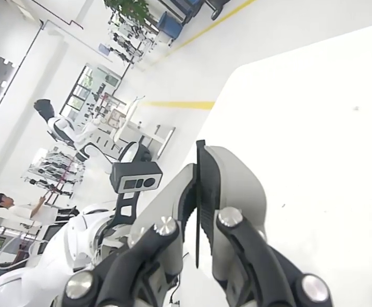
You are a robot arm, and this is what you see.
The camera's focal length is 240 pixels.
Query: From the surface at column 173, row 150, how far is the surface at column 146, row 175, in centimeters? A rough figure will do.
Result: I get 251 cm.
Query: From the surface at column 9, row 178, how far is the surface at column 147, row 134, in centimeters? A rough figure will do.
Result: I get 481 cm.
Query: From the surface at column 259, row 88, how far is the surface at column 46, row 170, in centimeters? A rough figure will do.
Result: I get 619 cm.
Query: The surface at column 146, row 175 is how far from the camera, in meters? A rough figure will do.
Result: I'd say 0.34 m.
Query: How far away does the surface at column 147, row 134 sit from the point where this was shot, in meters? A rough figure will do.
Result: Maybe 3.17 m.
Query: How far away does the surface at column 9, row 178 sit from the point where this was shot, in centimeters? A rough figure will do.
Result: It's 595 cm away.
